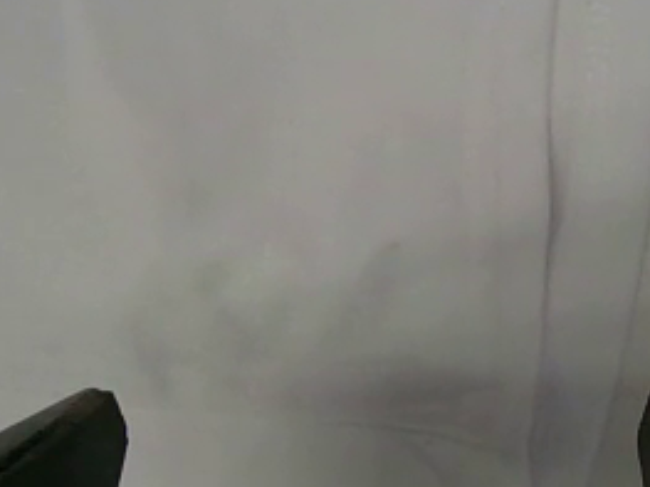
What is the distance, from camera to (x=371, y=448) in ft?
0.755

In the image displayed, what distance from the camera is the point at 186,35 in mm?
224

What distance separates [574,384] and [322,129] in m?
0.081

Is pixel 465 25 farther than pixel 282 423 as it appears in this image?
No

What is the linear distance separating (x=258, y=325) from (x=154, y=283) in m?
0.027

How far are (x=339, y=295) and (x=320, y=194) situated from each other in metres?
0.024

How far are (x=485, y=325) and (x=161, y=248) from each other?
0.257 feet

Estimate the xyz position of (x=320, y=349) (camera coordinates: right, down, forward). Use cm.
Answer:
(-0.1, 2.5, 22.9)

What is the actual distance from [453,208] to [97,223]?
3.36 inches

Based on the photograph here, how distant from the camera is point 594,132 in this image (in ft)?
0.673

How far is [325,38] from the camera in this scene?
216 mm

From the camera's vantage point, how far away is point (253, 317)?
232 mm

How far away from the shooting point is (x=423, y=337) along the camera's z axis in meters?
0.222

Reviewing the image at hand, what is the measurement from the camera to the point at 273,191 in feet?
0.739

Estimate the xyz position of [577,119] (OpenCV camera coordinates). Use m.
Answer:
(0.054, -0.026, 0.206)

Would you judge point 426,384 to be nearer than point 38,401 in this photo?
Yes

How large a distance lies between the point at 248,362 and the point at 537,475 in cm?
7.4

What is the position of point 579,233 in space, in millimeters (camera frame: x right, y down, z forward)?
(56, -2, 209)

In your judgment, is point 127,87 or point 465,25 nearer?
point 465,25

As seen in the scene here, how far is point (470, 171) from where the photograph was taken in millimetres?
213

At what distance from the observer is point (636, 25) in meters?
0.200
